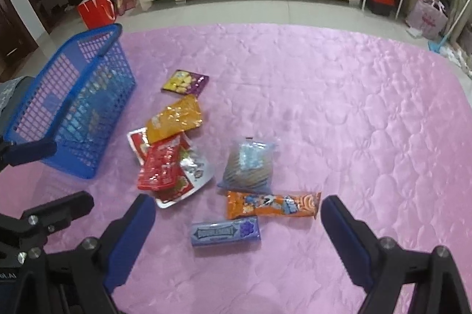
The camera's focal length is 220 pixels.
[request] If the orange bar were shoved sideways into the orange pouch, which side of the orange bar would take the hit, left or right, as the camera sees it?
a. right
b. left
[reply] b. left
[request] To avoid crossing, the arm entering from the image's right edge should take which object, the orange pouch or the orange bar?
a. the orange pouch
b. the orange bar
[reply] b. the orange bar
